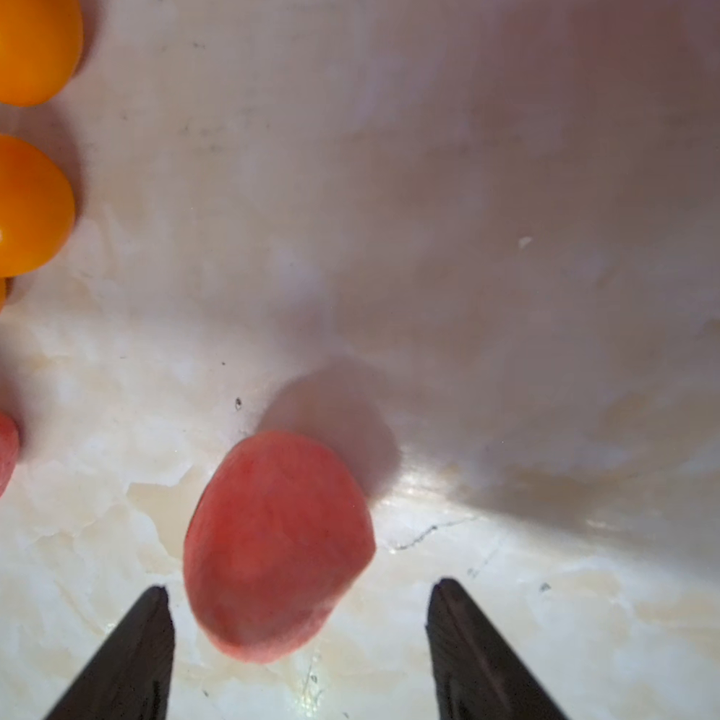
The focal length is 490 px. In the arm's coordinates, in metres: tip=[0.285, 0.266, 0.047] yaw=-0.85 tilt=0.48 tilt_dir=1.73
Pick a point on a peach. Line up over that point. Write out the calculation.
Peach: at (278, 538)
Going straight down, the gripper lands at: (296, 609)
Gap right in the picture ~ -0.004 m
Gap up in the picture ~ 0.013 m
Picture right, in the arm's axes = (cos(yaw), sin(yaw)) = (cos(-0.85), sin(-0.85)) = (0.660, -0.751)
Picture up, in the arm's axes = (-sin(yaw), cos(yaw)) = (0.751, 0.660)
Move = gap right * picture right + gap up * picture up = -0.004 * (0.660, -0.751) + 0.013 * (0.751, 0.660) = (0.007, 0.012) m
Target = tip + move = (0.285, 0.266) + (0.007, 0.012) = (0.292, 0.278) m
Length of the move = sqrt(0.007**2 + 0.012**2) = 0.014 m
Already lined up (within 0.02 m)? 0.014 < 0.02, so yes
